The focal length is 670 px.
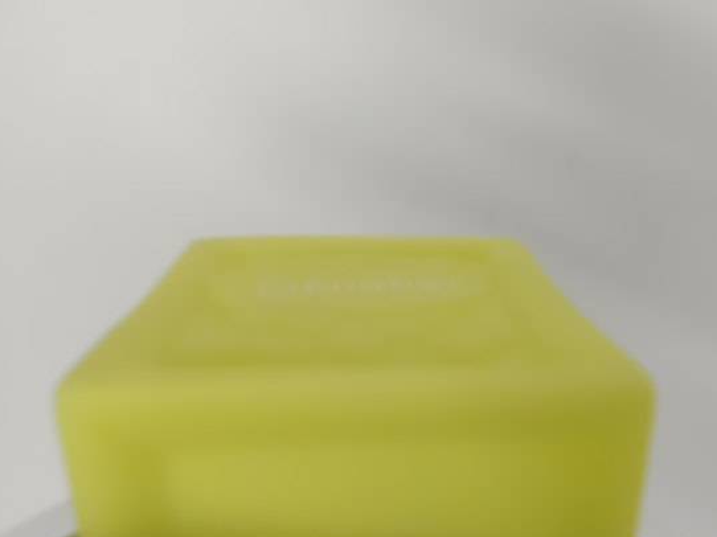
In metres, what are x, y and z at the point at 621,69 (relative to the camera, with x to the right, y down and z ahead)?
(0.131, -0.100, 0.338)

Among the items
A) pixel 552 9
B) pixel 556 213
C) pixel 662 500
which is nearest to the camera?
pixel 552 9

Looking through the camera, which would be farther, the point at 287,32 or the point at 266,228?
the point at 266,228

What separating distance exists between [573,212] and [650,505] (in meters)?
0.189

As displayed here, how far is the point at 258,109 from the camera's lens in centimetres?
34.7

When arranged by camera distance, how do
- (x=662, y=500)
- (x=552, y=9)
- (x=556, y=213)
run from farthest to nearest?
(x=662, y=500), (x=556, y=213), (x=552, y=9)

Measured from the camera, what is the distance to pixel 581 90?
34.1 centimetres

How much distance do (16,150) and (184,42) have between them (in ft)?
0.350

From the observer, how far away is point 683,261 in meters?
0.363

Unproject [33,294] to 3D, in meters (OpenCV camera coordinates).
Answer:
(-0.180, 0.014, 0.376)

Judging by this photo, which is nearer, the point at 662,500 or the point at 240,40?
the point at 240,40

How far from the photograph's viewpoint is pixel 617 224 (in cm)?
35.8

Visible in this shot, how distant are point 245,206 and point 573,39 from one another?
187mm

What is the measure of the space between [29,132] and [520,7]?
258 millimetres

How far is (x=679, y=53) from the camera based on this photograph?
33.6 centimetres

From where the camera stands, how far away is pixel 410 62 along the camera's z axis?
0.339 meters

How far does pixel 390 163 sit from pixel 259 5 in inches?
3.97

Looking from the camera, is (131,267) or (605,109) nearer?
(605,109)

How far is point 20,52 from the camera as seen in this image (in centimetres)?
34.5

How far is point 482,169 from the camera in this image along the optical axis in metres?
0.352

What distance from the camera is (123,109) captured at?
34.9 centimetres

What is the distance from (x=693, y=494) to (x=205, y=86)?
364 millimetres

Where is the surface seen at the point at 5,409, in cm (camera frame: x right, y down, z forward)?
(-20.6, 8.2, 39.4)
